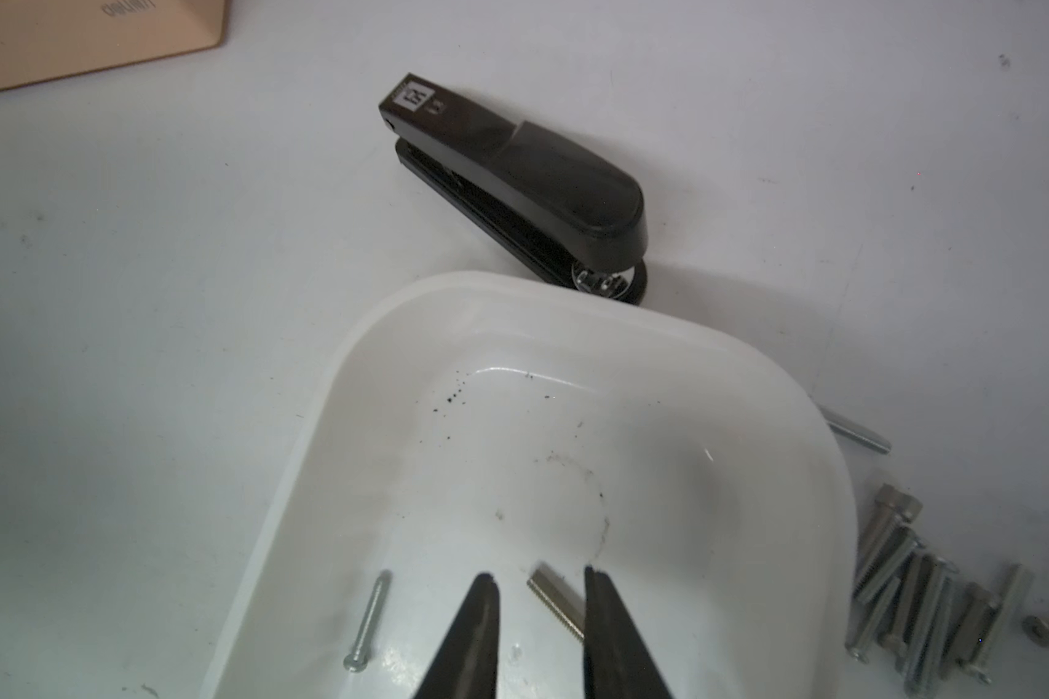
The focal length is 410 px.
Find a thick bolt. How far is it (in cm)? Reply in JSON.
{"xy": [859, 645], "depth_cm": 15.3}
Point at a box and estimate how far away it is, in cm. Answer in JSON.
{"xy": [77, 27], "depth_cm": 25.5}
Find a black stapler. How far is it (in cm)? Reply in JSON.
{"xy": [544, 194], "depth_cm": 15.2}
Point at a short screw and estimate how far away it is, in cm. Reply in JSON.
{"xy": [355, 660], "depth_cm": 17.1}
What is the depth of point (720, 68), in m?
0.220
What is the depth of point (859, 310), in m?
0.182
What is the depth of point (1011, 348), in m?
0.171
